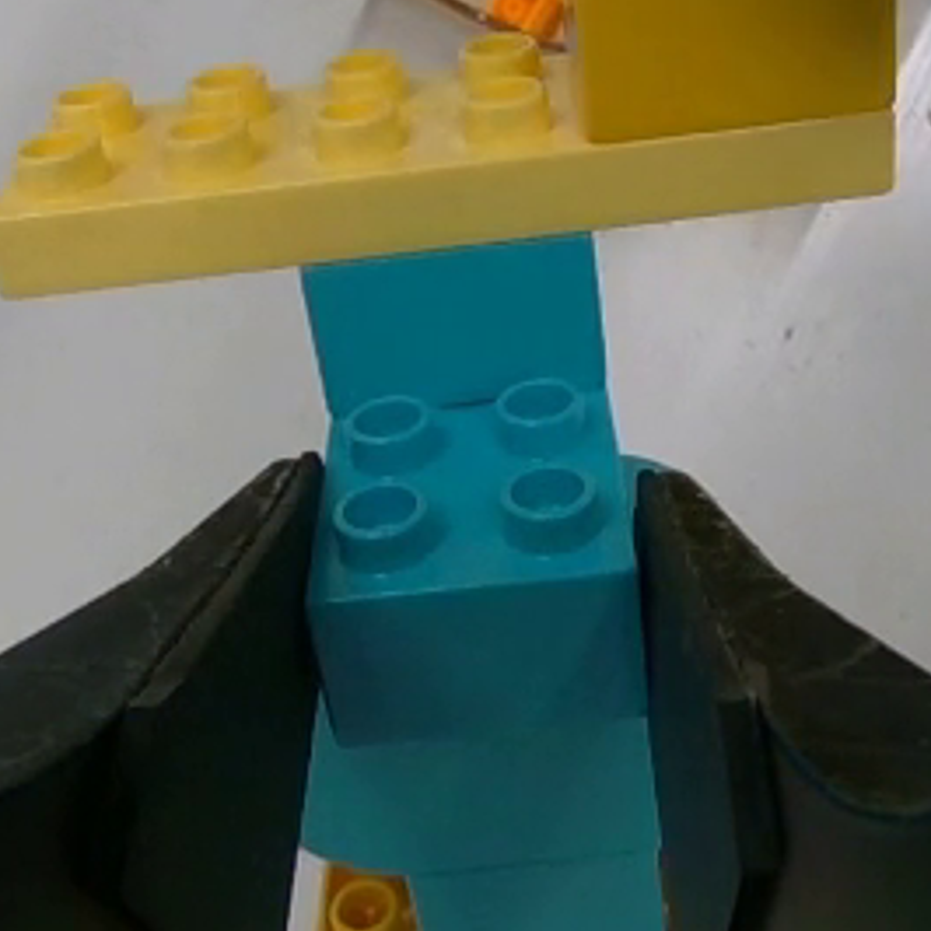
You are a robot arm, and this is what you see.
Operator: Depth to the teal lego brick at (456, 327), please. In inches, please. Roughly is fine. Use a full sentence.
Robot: The teal lego brick at (456, 327) lies at roughly 6 in from the camera.
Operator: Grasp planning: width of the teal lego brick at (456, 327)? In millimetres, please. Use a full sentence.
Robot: The span of the teal lego brick at (456, 327) from edge to edge is 17 mm.
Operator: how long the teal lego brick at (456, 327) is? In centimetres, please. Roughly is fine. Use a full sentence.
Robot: From one end to the other, the teal lego brick at (456, 327) is roughly 3 cm.
